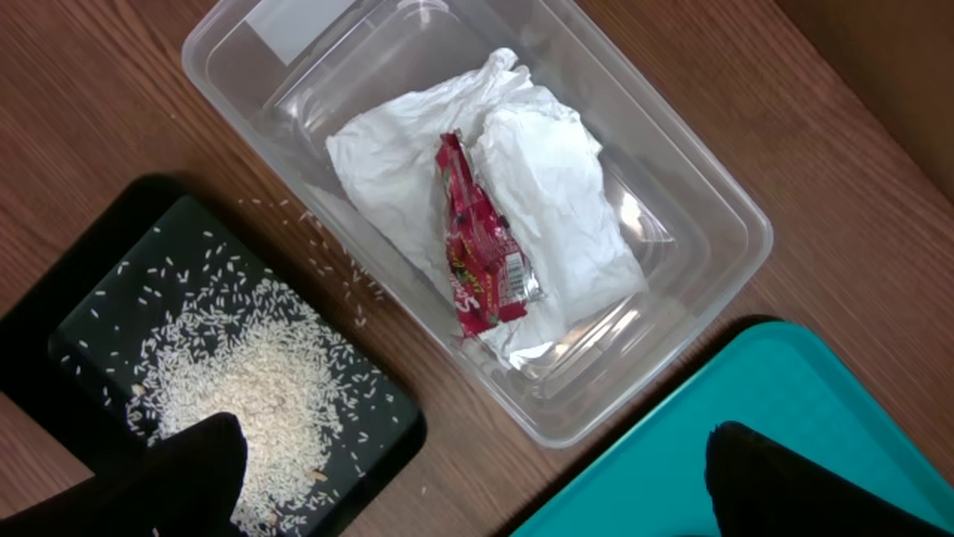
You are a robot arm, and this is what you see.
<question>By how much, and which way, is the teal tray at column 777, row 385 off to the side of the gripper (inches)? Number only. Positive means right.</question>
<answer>9</answer>
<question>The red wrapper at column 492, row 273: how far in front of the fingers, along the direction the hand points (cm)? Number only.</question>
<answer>22</answer>
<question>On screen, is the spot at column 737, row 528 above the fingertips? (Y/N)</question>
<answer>N</answer>
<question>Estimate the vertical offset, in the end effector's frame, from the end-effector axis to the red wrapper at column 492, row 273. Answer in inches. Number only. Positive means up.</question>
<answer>-3</answer>
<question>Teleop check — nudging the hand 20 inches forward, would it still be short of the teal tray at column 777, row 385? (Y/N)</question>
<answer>N</answer>
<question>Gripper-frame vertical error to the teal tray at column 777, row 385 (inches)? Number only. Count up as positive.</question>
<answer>-7</answer>
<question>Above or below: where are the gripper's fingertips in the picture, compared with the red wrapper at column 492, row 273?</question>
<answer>below</answer>
